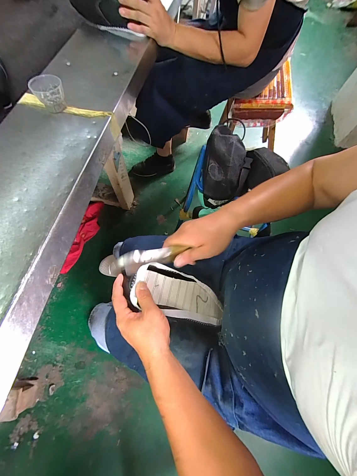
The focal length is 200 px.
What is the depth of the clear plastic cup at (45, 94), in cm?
43.7
